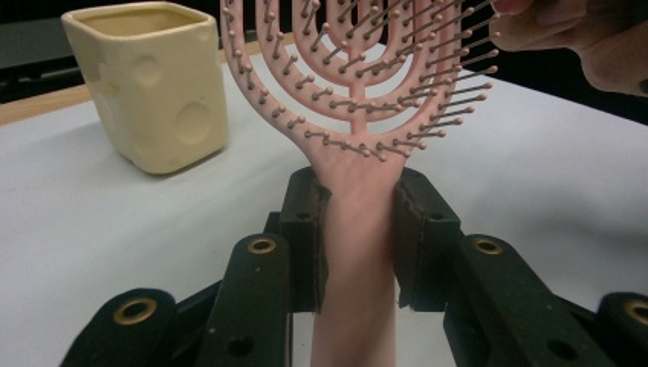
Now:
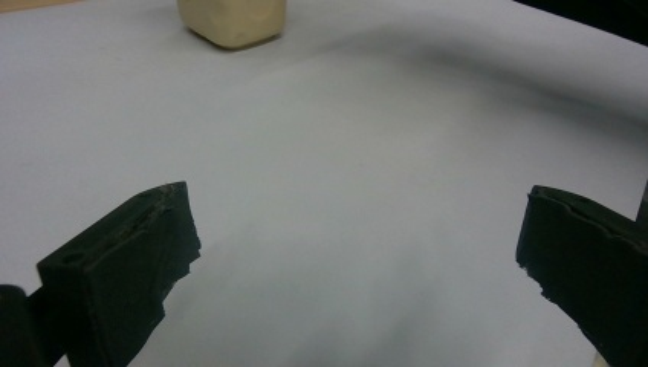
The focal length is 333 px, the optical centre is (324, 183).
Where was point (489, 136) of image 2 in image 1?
hidden
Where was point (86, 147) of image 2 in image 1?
out of view
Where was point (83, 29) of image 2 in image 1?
out of view
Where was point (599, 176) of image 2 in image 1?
hidden
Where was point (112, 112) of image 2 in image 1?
out of view
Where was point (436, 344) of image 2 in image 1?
out of view
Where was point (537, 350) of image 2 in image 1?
out of view
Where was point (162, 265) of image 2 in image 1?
on the gripper
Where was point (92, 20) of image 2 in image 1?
[11, 149]
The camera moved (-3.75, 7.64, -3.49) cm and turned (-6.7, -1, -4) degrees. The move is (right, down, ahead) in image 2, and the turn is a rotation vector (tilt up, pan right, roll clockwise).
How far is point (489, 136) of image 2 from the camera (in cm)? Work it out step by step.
Same point in image 1: hidden, so can't triangulate
Depth ≈ 25.8 cm
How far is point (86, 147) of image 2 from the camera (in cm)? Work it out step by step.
Same point in image 1: out of view, so can't triangulate
Depth ≈ 20.3 cm
